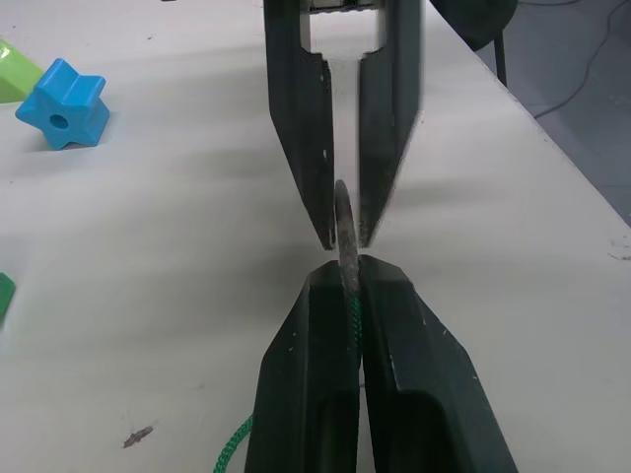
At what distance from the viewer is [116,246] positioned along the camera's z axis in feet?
0.47

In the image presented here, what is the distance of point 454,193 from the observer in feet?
0.50

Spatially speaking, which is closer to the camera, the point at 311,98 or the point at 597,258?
the point at 311,98

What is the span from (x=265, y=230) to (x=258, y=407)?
8.6 cm

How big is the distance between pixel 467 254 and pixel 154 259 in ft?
0.36

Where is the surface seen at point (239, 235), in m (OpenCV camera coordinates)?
(-0.028, 0.000, 0.142)

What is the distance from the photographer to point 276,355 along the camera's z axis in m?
0.07

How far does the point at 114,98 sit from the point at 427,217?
183 millimetres

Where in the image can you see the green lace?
[230, 443]

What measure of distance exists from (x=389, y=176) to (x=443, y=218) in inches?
2.00

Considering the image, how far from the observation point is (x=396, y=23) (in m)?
0.10

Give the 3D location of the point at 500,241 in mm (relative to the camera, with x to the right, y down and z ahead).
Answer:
(64, 2, 135)

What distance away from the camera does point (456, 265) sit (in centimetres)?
12.8

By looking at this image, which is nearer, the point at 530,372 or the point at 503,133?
the point at 530,372

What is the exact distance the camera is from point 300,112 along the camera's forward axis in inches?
3.92

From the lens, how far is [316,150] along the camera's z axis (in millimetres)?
103

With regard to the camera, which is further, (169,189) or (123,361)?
(169,189)

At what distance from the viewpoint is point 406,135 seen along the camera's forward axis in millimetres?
98
